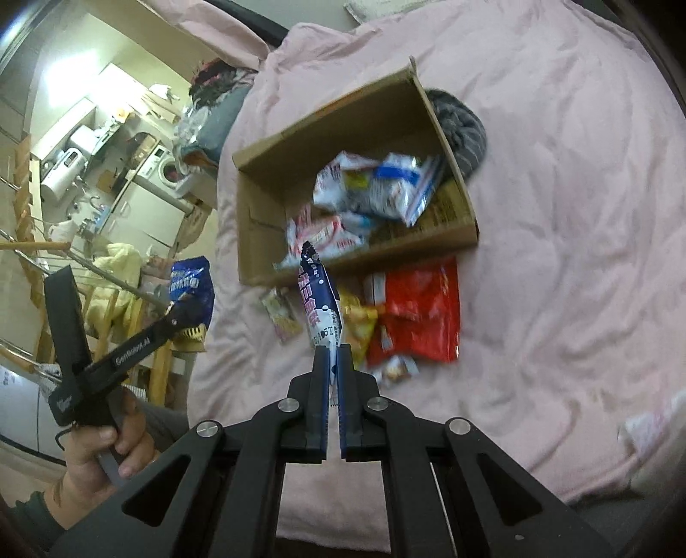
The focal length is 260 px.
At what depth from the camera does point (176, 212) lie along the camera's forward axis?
245.5 centimetres

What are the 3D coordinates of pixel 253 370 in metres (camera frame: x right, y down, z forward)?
(-0.118, 0.126, 0.370)

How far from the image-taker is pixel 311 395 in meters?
0.088

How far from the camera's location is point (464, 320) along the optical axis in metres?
0.237

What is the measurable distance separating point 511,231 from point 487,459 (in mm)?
263

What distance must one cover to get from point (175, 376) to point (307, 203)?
149.5cm

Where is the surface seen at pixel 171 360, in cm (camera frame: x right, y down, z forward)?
(-98.0, 45.2, 135.0)

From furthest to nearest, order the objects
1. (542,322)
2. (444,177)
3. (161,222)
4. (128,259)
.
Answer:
(161,222)
(128,259)
(444,177)
(542,322)

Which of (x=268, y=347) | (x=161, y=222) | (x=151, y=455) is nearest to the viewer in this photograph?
(x=151, y=455)

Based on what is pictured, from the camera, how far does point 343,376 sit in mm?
98

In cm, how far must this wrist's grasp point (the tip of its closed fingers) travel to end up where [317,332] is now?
1.6

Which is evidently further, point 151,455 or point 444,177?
point 444,177

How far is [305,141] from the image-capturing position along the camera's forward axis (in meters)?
0.318

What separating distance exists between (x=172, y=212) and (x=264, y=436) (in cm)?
302.1

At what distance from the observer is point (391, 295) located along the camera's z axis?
25.7 cm

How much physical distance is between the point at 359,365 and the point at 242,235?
8.94 inches

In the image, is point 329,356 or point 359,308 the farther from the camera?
point 359,308

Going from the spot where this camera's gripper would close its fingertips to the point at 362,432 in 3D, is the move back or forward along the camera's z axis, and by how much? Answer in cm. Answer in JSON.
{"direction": "back", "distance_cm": 5.8}

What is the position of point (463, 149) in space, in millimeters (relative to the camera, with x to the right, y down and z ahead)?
(169, -176, 277)

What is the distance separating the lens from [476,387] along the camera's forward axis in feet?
0.653

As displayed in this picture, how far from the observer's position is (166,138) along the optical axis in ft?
7.406

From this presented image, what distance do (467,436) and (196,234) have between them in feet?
8.242

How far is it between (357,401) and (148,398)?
1.756m

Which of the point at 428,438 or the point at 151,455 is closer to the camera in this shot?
the point at 428,438

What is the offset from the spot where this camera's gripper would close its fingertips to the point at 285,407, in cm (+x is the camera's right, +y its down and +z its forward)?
(-1.6, 0.3, -5.1)

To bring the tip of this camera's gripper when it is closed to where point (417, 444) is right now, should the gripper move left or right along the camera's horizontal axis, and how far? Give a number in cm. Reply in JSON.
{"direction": "right", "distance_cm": 2.2}

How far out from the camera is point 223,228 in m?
0.559
